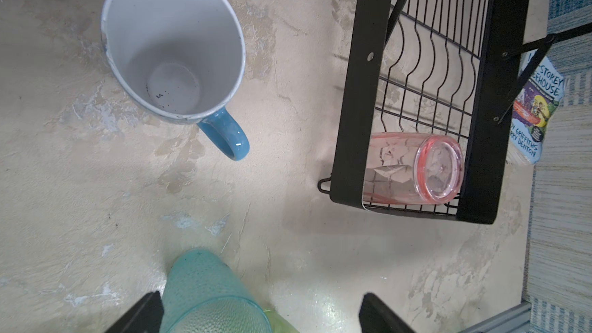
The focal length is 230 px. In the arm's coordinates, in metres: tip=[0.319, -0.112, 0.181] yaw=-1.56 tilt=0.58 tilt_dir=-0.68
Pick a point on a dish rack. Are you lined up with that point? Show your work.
Dish rack: at (434, 79)
Spot straight below the gripper: (203, 222)
Offset right in the image ≈ 0.359 m
Offset up in the image ≈ 0.187 m
Image right, in the arm's axes = (cos(yaw), sin(yaw)) = (cos(-1.56), sin(-1.56)) = (0.011, -1.000)
Image up, in the arm's axes = (-sin(yaw), cos(yaw)) = (1.000, 0.011)
Move = offset right × image right + offset up × image up = 0.359 × (0.011, -1.000) + 0.187 × (1.000, 0.011) = (0.191, -0.357) m
Target = tip + move = (0.319, -0.112) + (0.191, -0.357) = (0.510, -0.469) m
Distance to move = √(0.191² + (-0.357)²) = 0.405 m
Lined up (within 0.02 m)? 0.405 ≥ 0.02, so no
